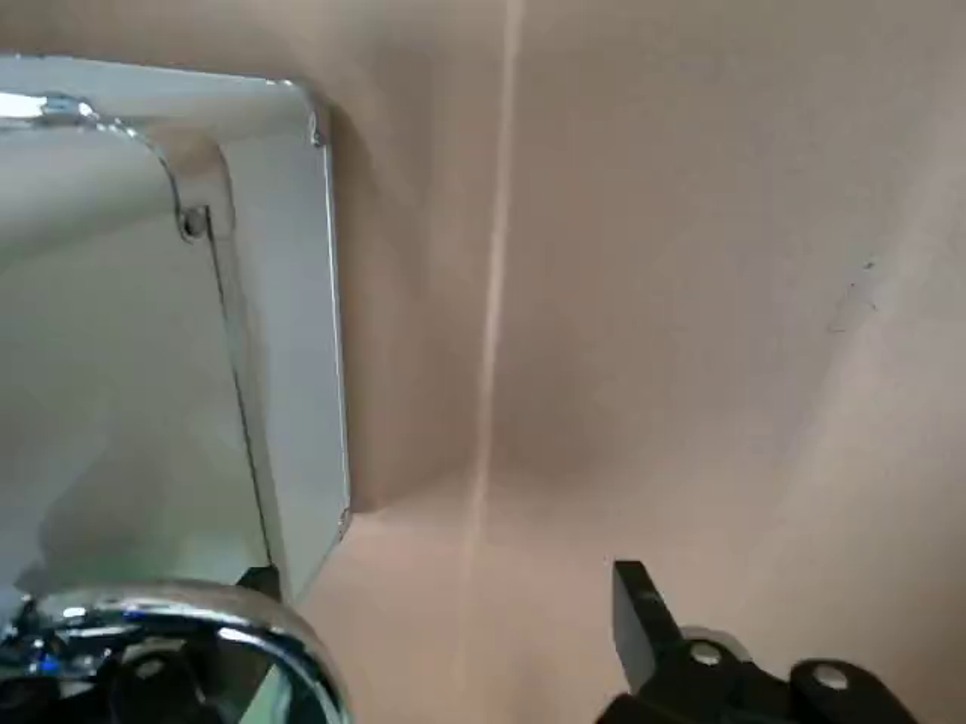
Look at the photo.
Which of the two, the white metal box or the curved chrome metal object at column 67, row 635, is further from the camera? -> white metal box
